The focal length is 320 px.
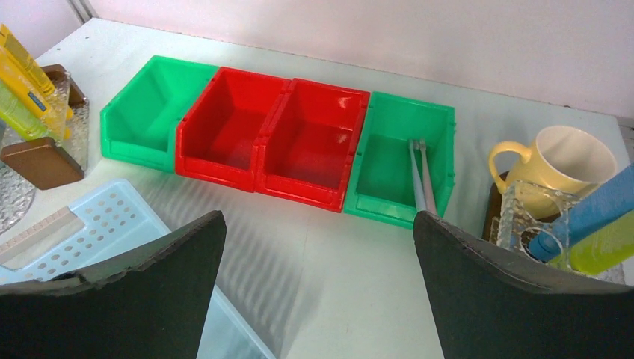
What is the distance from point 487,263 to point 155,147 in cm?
53.3

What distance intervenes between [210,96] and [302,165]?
0.561ft

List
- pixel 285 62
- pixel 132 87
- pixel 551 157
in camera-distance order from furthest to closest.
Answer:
pixel 285 62, pixel 132 87, pixel 551 157

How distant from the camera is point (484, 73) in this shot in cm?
58.8

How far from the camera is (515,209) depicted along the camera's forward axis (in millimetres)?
330

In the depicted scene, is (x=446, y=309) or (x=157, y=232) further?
(x=157, y=232)

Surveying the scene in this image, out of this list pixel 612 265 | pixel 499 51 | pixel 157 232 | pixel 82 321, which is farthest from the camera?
pixel 499 51

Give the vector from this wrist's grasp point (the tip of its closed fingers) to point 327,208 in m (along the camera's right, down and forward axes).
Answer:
(0.011, 0.018, 0.264)

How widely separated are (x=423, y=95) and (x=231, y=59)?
387mm

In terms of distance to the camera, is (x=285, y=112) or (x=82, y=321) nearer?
(x=82, y=321)

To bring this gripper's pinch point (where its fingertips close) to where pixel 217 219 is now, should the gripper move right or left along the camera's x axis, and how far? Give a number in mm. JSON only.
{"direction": "left", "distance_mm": 43}

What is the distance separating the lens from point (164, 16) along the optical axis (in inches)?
27.52

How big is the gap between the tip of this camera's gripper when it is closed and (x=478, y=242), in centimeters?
7.0

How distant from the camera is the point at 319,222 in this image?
43.8cm

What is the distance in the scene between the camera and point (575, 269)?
293mm

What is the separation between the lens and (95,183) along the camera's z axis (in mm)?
475

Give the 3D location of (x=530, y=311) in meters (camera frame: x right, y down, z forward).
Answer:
(0.044, 0.027, 0.067)

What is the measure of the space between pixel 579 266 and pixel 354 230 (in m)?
0.236

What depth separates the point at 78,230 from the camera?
0.372 m

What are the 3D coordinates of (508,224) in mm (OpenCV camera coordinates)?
(195, 44, 328)

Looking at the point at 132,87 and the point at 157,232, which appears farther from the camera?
the point at 132,87

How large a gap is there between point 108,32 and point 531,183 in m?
0.859

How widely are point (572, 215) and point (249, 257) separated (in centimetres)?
35.9

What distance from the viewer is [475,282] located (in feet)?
0.297

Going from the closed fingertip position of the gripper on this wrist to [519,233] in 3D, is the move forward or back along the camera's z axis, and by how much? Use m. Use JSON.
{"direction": "forward", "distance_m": 0.164}

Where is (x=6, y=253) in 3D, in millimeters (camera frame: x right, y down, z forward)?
(-323, 74, 328)

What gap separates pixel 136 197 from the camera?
0.364 meters
